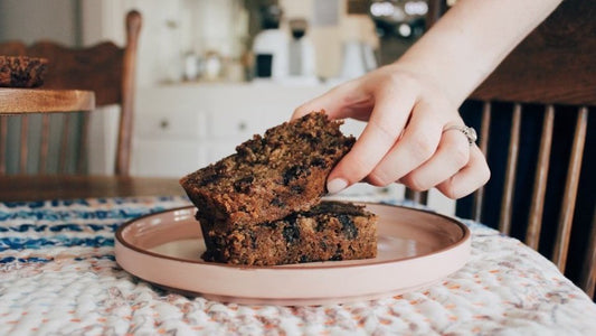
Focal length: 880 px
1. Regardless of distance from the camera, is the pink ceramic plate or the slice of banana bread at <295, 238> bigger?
the pink ceramic plate
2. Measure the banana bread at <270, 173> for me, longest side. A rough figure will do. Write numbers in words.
ten centimetres
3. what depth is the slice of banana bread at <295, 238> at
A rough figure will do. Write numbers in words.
fifty-three centimetres
